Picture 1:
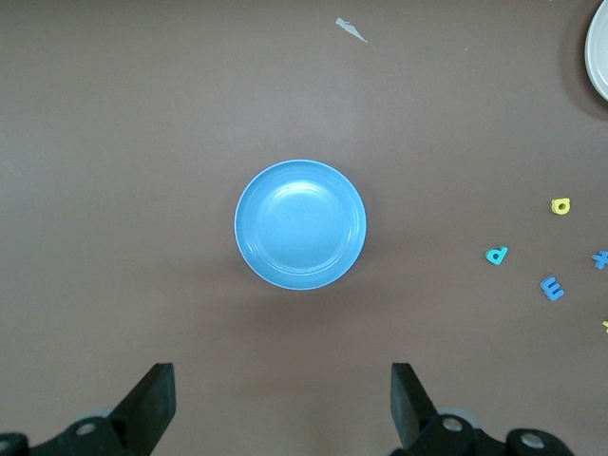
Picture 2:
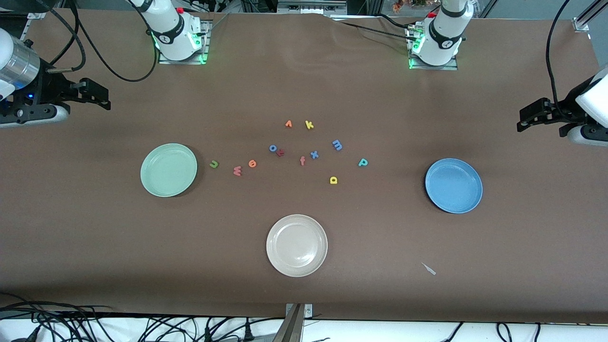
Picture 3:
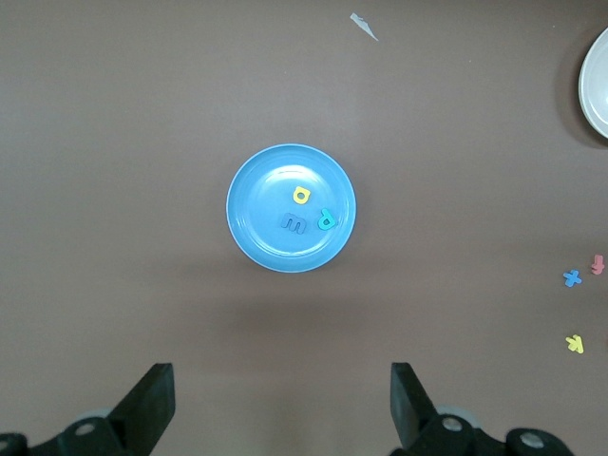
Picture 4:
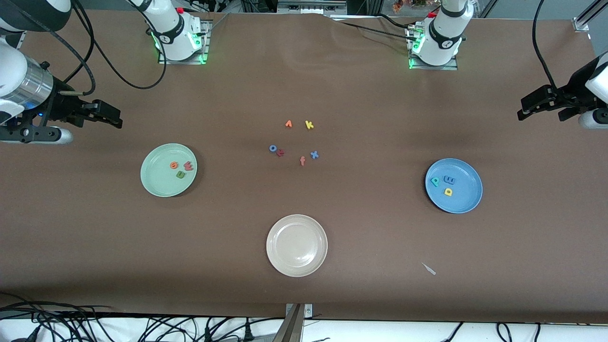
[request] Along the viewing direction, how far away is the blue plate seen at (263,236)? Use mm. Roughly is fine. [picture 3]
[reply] about 582 mm
